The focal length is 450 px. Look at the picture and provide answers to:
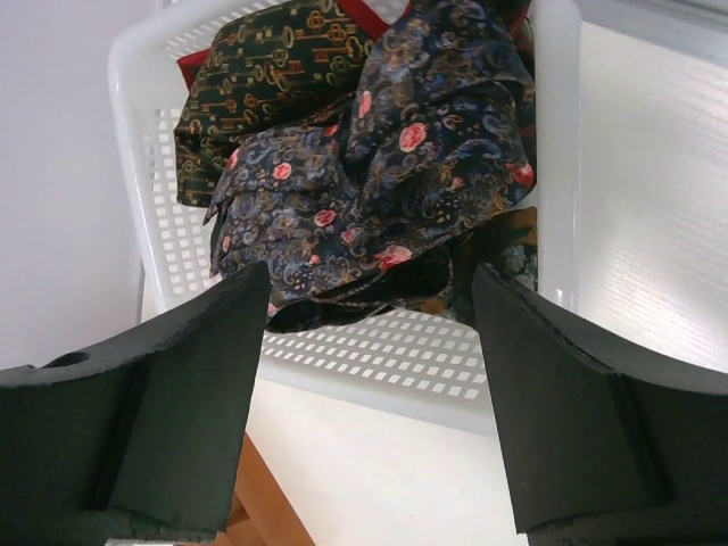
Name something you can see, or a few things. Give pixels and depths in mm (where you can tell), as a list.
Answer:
- white bin (341, 364): 354 mm
- ties (387, 171)

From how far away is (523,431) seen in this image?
0.10 m

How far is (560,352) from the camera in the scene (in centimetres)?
8.7

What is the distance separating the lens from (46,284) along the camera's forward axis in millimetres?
488

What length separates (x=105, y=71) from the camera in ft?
1.46

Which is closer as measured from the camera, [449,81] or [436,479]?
[449,81]

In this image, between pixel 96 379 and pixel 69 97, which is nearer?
pixel 96 379

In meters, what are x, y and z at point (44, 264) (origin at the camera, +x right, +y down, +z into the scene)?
(-0.349, -0.018, 0.478)

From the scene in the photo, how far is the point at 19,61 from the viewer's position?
0.39 m

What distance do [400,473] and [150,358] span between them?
38.7 cm

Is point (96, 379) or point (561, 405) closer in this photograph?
point (96, 379)

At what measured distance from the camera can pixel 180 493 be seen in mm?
88

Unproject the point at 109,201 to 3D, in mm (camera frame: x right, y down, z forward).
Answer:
(-295, -89, 504)

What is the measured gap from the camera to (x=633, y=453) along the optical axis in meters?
0.07

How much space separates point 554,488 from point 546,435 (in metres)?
0.01

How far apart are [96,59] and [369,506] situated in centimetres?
50.9

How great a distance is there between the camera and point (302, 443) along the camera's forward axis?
1.606ft
